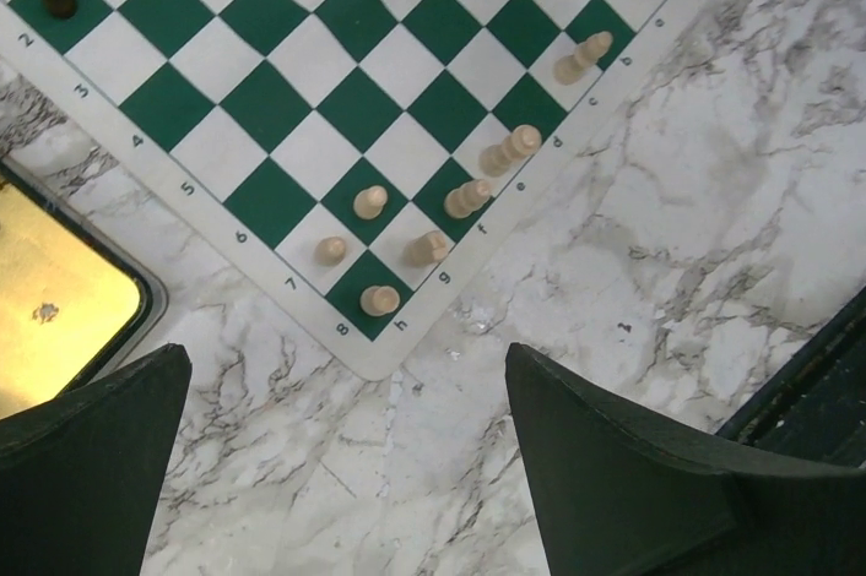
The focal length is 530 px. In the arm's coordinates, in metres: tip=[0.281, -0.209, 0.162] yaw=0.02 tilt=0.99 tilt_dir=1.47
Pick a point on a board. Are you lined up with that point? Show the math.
Board: pixel (270, 98)
Going straight down, the gripper lands at: (307, 349)
Error right in the picture ~ -0.023 m
Error up in the picture ~ 0.136 m
Picture right, in the arm's axes = (cos(yaw), sin(yaw)) = (cos(0.02), sin(0.02)) = (1.000, 0.020)
Picture up, in the arm's axes = (-sin(yaw), cos(yaw)) = (-0.020, 1.000)
Move = error right * picture right + error up * picture up = -0.023 * (1.000, 0.020) + 0.136 * (-0.020, 1.000) = (-0.026, 0.136) m
Target = tip + move = (0.281, -0.209) + (-0.026, 0.136) = (0.255, -0.073) m
Length of the move = sqrt((-0.026)**2 + 0.136**2) = 0.138 m
Lined up (within 0.02 m)? 0.138 >= 0.02, so no
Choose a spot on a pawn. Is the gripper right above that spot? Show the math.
Pawn: pixel (574, 64)
Going straight down, the gripper lands at: (307, 349)
Error right in the picture ~ 0.151 m
Error up in the picture ~ 0.166 m
Picture right, in the arm's axes = (cos(yaw), sin(yaw)) = (cos(0.02), sin(0.02)) = (1.000, 0.020)
Picture up, in the arm's axes = (-sin(yaw), cos(yaw)) = (-0.020, 1.000)
Move = error right * picture right + error up * picture up = 0.151 * (1.000, 0.020) + 0.166 * (-0.020, 1.000) = (0.148, 0.169) m
Target = tip + move = (0.281, -0.209) + (0.148, 0.169) = (0.429, -0.040) m
Length of the move = sqrt(0.148**2 + 0.169**2) = 0.225 m
Lined up (within 0.02 m)? 0.225 >= 0.02, so no
